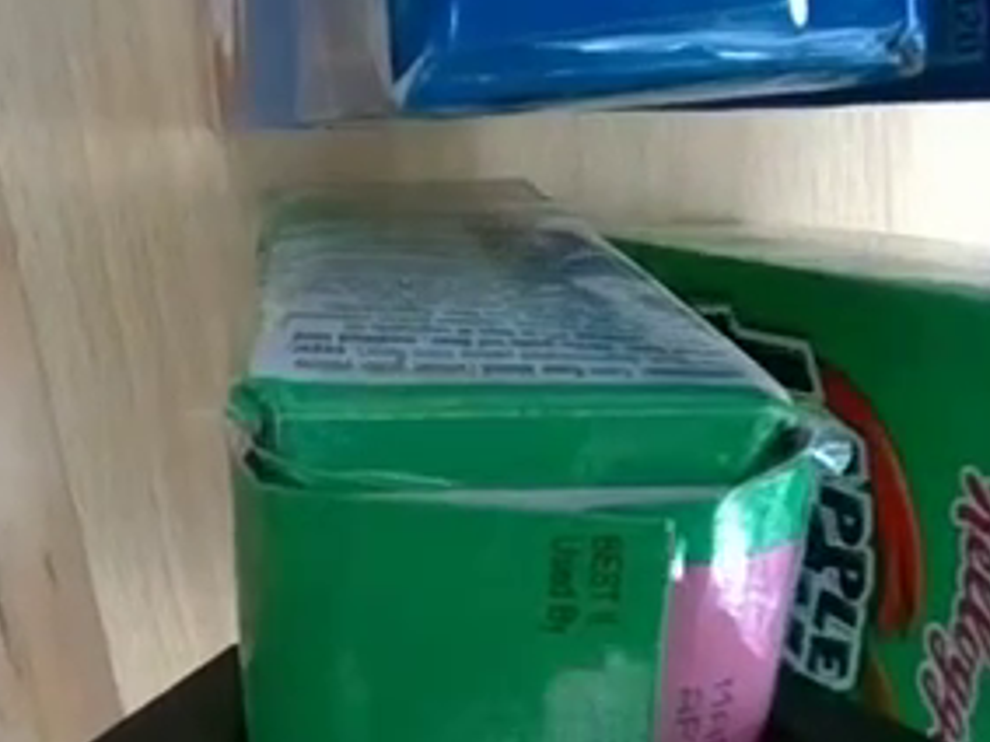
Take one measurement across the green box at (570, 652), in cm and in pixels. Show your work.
Physical size ≈ 3.8 cm
Edges: (246, 652), (774, 652)
Size in the image = 774 - 246 = 528 px
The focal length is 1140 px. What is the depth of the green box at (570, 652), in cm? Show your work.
Distance from the camera = focal length · physical size / size in the image = 1140 · 3.8 / 528 = 8.2 cm
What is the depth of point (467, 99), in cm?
8.0
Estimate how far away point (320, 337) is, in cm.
8.9
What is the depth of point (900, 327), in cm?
12.5
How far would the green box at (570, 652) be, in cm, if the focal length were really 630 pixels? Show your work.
Distance from the camera = focal length · physical size / size in the image = 630 · 3.8 / 528 = 4.5 cm
